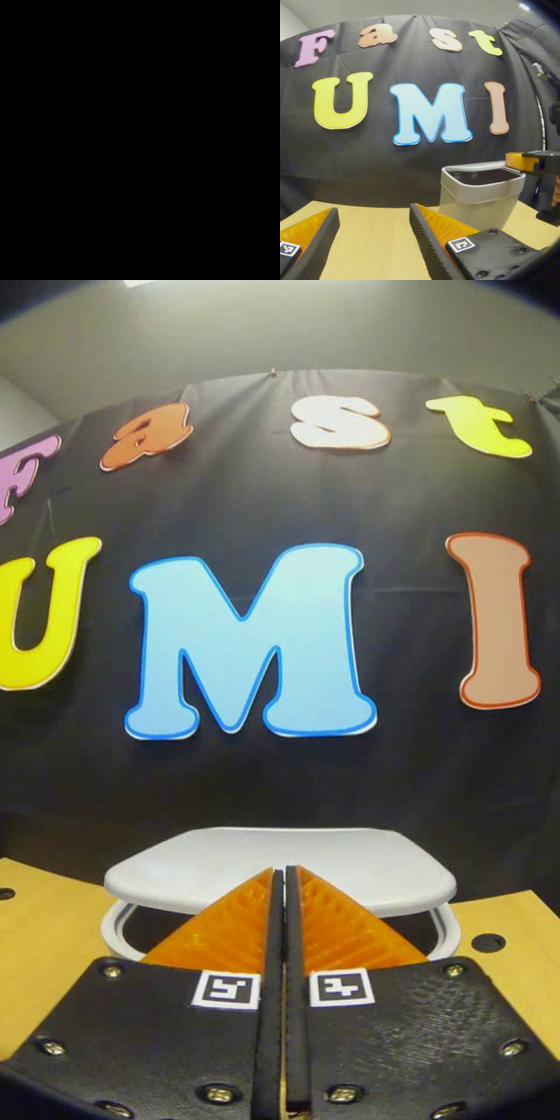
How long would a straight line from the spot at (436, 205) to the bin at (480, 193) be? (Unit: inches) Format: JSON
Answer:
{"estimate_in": 20.4}
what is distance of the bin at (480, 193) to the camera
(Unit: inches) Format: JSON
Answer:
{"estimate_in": 12.8}
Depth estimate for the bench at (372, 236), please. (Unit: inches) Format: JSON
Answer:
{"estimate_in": 17.8}
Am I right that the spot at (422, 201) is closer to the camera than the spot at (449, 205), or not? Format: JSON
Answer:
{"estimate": false}
